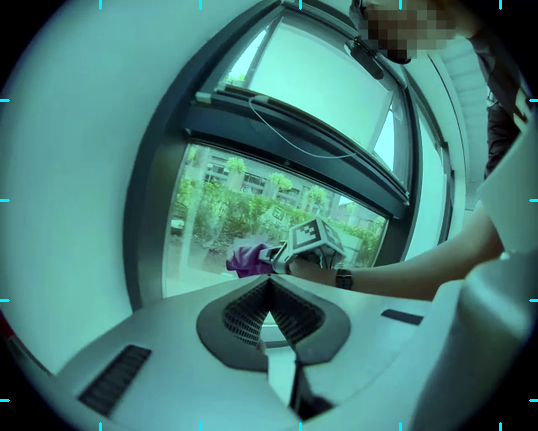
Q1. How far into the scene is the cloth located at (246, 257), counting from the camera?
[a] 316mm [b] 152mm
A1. a

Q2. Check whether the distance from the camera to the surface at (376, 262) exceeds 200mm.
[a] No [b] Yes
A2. b

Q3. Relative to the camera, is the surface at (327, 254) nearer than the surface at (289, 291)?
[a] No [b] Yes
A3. a

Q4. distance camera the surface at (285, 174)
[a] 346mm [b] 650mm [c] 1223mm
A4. a

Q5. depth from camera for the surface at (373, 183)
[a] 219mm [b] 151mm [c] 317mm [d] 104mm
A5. c

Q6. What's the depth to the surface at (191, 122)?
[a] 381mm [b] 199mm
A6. b

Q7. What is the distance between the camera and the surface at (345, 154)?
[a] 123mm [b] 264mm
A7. b

